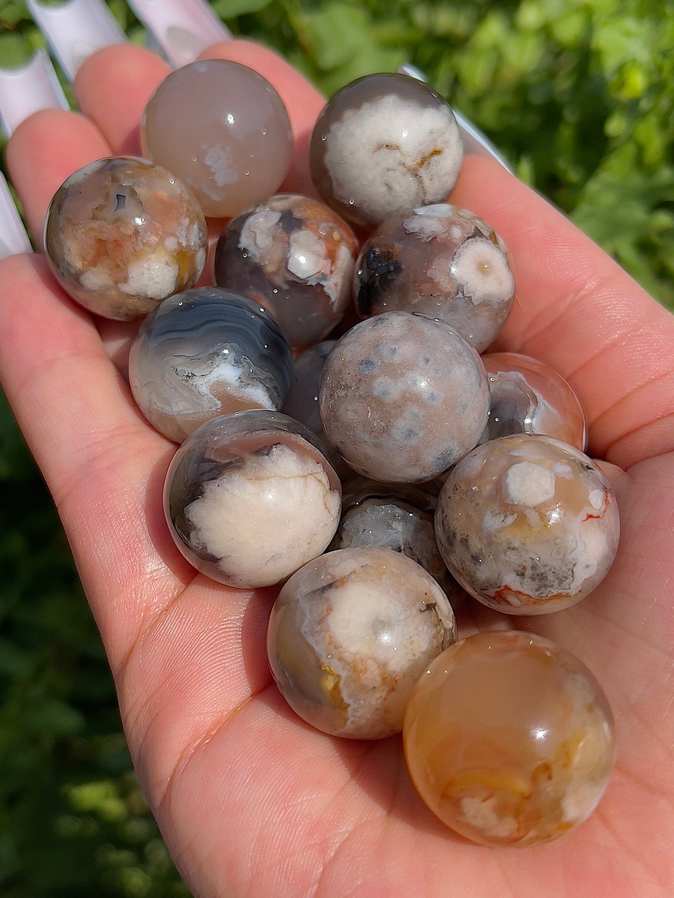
[request] Order the spot at pixel x=76, y=429 and the flower agate sphere at x=509, y=738 by distance to the camera: which is closest?
[reply] The flower agate sphere at x=509, y=738.
[request] Estimate the camera's range to the gray agate sphere at x=357, y=639.
[reply] ~6.3 inches.
[request] Looking at this photo, what's the depth of the spot at pixel x=218, y=358?
[reply] ~7.2 inches.
[request] Roughly how far is the flower agate sphere at x=509, y=738 from the gray agate sphere at x=357, y=639 in the actual scene?
[reply] ~0.9 inches.
[request] Tell me the distance between the camera and the spot at pixel x=673, y=746.
[reply] ~6.3 inches.
